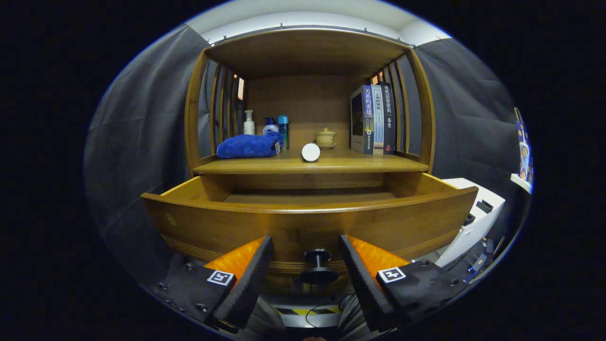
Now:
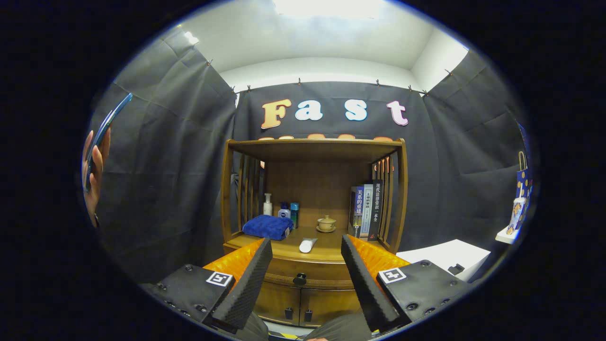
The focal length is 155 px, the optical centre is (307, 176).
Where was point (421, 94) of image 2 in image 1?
[412, 45]
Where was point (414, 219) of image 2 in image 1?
hidden
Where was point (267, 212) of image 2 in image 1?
[248, 131]
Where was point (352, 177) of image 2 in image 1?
[350, 89]
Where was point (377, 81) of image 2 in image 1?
[364, 29]
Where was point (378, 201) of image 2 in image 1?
[390, 103]
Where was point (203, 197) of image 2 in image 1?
[176, 143]
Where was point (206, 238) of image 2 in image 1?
hidden
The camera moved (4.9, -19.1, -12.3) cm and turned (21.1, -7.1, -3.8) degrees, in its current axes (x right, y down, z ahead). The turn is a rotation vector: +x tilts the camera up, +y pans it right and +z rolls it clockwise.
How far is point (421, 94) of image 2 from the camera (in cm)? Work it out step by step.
In image 1: (412, 45)
Lens distortion: too large to triangulate
Depth: about 138.5 cm
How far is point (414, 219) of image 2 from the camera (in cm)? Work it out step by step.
In image 1: hidden, so can't triangulate
Depth: about 130.9 cm
